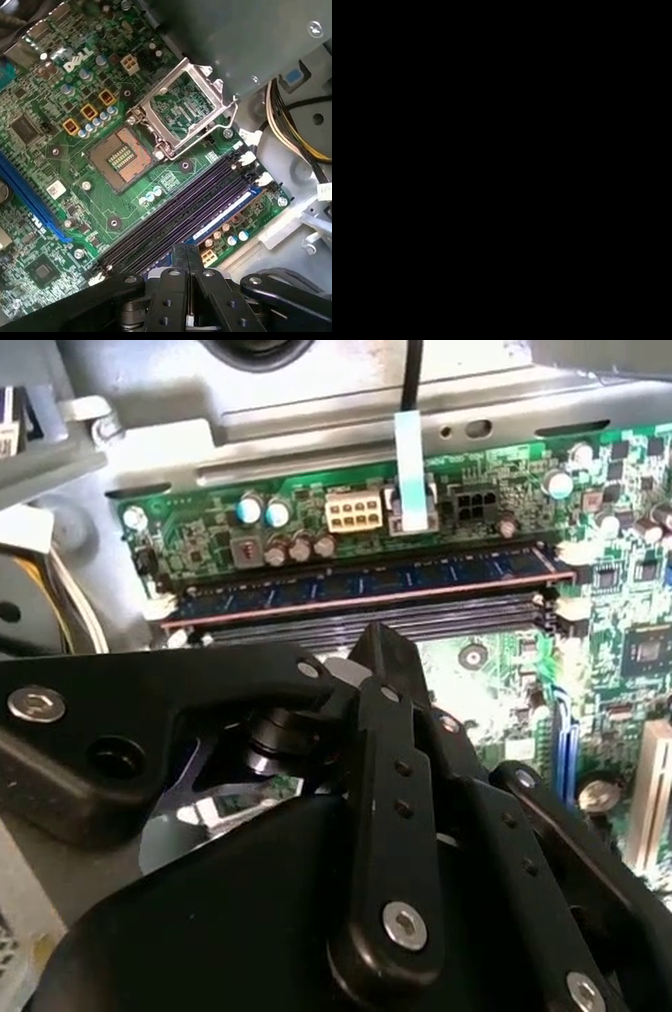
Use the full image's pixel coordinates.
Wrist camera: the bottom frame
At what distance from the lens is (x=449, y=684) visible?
23.4 cm

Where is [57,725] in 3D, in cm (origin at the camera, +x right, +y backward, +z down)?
(-3.5, -7.0, 0.6)

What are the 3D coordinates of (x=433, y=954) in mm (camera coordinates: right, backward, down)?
(11, -60, 31)

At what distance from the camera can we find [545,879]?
80 mm

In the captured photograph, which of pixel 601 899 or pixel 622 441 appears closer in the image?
pixel 601 899

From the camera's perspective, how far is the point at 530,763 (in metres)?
0.253

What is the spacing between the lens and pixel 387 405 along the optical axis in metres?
0.193

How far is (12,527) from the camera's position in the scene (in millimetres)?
180

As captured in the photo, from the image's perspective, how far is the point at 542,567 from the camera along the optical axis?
0.585ft

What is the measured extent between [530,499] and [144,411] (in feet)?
0.459

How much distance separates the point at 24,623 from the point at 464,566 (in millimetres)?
183

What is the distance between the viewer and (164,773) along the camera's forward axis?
7.3cm

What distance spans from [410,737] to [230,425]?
14.6 centimetres

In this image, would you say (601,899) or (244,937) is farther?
(601,899)

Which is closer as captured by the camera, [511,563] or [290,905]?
[290,905]

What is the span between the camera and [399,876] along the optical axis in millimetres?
68

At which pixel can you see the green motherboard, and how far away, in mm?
(616, 620), 215 mm

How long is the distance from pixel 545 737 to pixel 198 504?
0.175 m

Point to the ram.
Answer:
[364,582]
